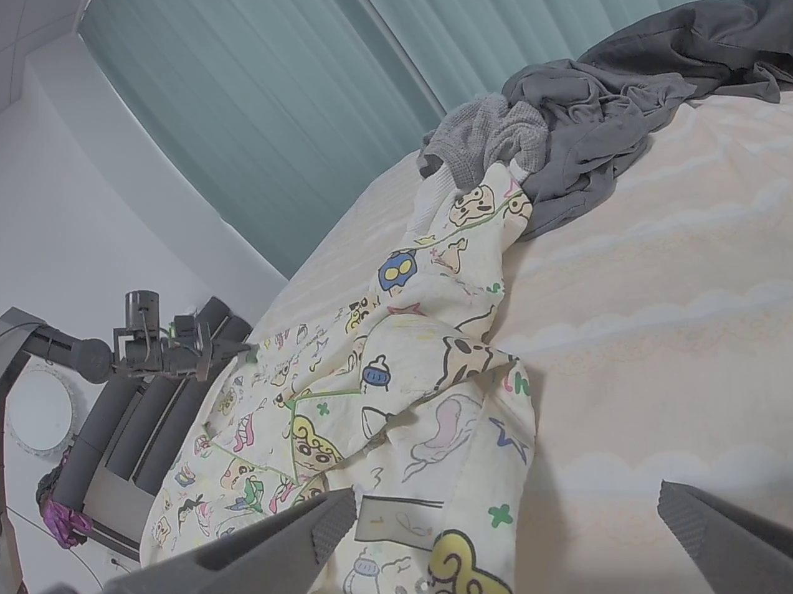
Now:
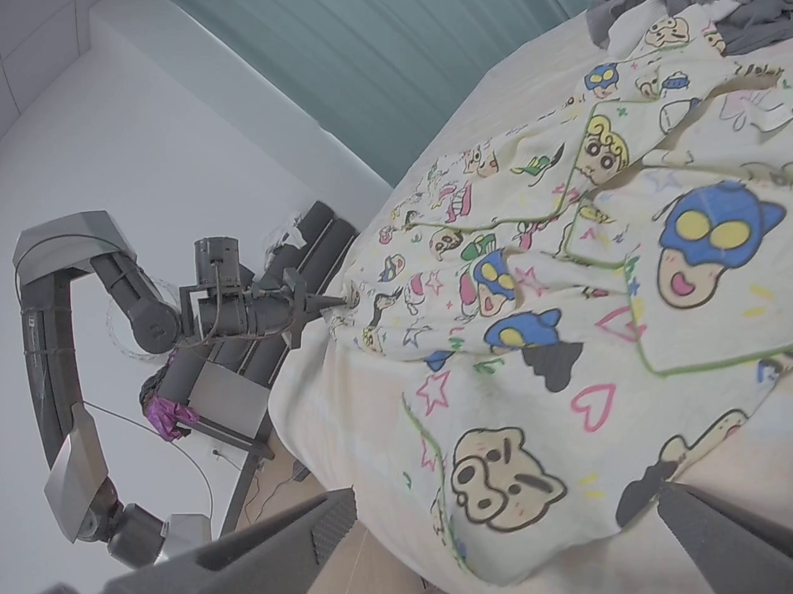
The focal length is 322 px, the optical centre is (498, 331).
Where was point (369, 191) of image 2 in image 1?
[267, 286]
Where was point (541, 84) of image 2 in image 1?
[377, 236]
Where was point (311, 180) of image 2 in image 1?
[208, 276]
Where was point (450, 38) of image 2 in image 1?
[344, 142]
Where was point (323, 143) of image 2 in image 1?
[223, 236]
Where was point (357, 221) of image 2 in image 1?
[253, 319]
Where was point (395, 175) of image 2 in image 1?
[294, 272]
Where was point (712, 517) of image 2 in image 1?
on the gripper
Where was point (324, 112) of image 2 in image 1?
[225, 204]
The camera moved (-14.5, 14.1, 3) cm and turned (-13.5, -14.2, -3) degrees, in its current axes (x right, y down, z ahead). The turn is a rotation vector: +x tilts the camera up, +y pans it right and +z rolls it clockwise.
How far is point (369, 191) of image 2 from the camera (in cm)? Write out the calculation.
In image 1: (267, 286)
Lens distortion: too large to triangulate
Depth by eye ≈ 212.2 cm
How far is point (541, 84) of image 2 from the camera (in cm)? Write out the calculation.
In image 1: (377, 236)
Lens distortion: too large to triangulate
Depth by eye ≈ 48.6 cm
